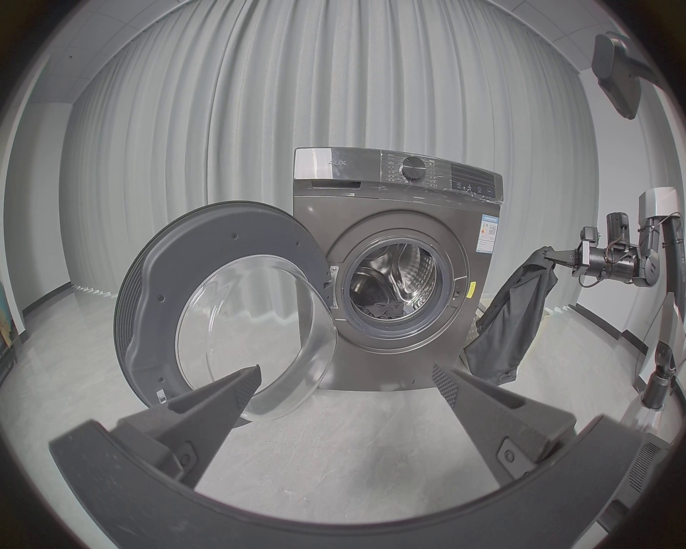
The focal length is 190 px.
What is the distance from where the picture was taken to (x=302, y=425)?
0.53 meters

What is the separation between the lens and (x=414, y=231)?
1.543 ft

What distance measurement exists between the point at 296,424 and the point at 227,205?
0.70 metres

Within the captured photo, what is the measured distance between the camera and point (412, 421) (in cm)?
54.7

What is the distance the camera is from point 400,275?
813 millimetres

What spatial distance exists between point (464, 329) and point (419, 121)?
1024 millimetres

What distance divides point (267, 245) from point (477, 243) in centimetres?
54.4

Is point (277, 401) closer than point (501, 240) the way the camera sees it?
Yes

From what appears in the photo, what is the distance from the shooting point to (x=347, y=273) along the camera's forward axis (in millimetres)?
512

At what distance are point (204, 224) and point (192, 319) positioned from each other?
0.420 ft

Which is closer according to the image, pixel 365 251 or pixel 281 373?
pixel 281 373

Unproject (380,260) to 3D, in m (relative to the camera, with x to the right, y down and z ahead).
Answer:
(0.160, -0.060, 0.784)

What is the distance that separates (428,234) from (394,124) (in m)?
0.72

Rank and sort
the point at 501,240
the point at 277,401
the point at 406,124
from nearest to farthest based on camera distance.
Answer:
the point at 277,401
the point at 406,124
the point at 501,240

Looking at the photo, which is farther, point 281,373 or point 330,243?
point 330,243

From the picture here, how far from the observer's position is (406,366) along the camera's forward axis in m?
0.62

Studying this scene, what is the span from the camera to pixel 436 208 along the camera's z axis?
435 millimetres

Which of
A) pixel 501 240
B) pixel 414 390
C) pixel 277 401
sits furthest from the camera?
pixel 501 240

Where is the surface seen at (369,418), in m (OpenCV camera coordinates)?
(0.097, 0.529, 0.569)

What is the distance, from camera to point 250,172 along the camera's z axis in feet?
2.84

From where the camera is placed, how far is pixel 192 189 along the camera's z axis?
0.84 m

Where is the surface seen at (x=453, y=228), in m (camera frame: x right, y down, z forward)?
(0.301, -0.125, 0.452)

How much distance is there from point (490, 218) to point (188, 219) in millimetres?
676
